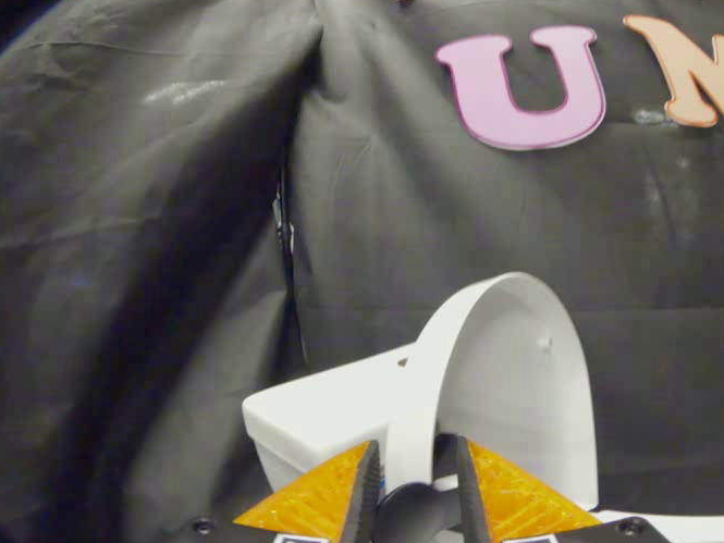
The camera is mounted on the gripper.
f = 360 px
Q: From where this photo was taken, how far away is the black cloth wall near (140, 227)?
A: 46.7 cm.
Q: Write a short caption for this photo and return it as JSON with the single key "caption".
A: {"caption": "A gripper with orange fingers in front of a white toilet, with a black sheet and colourful letters behind it"}
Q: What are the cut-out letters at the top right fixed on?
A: a black cloth or sheet
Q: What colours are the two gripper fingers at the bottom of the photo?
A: The gripper fingers are orange and black.
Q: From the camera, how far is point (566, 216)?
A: 49.9 cm.
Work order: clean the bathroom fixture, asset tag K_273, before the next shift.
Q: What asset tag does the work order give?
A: K_273
